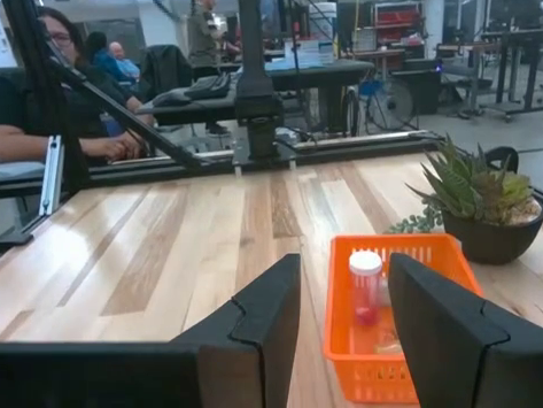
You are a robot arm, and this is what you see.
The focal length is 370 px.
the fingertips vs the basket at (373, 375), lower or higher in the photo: higher
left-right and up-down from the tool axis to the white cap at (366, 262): right: 3.6 cm and down: 9.8 cm
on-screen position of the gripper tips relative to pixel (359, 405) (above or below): above
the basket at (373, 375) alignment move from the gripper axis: right: 3.0 cm and down: 13.0 cm
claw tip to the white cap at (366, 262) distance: 20.3 cm
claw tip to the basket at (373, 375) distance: 15.9 cm
